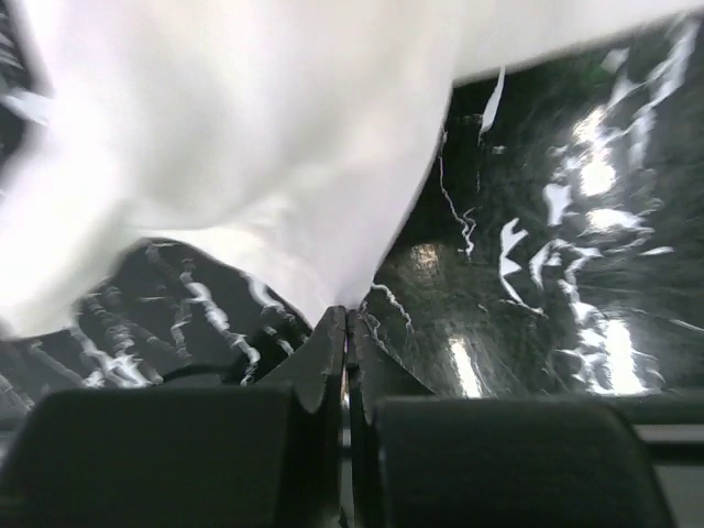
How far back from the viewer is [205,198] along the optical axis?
141 millimetres

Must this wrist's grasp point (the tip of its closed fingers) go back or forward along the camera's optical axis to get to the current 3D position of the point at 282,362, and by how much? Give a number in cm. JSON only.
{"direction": "back", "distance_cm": 5.2}

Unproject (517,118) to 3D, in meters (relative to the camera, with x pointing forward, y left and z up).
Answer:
(0.128, -0.049, 0.045)

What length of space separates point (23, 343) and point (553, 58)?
327 mm

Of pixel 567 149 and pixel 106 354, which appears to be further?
pixel 106 354

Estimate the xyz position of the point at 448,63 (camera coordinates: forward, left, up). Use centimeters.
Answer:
(12.0, -2.7, 5.8)

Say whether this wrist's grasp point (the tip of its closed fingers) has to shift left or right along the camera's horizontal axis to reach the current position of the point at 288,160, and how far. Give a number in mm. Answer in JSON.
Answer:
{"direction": "left", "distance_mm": 19}

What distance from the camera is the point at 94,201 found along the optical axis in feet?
0.451

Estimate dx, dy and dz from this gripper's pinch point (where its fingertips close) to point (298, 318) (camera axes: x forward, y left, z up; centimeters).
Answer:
(4.6, 2.3, -0.4)

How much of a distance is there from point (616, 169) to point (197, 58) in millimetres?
124

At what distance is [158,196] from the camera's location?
0.448 feet

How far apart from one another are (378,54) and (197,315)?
0.152 metres

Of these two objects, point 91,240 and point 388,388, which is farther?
point 91,240

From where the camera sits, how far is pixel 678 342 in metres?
0.152

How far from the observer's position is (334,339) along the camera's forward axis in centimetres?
11.7

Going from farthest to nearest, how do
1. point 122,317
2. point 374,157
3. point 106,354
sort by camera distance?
point 106,354 → point 122,317 → point 374,157

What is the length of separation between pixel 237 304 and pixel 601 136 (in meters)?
0.159

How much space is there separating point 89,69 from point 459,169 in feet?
0.365

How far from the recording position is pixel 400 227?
157 mm

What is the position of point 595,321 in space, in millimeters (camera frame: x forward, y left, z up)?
(156, -89, -20)

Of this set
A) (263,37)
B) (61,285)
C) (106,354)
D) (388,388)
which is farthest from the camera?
(106,354)

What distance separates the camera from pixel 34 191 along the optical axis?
0.466ft

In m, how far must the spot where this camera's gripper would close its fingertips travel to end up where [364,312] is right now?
0.034

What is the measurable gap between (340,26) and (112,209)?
0.301 ft

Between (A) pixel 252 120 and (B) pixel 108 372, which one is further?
(B) pixel 108 372

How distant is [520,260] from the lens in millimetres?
151

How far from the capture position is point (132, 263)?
206 mm
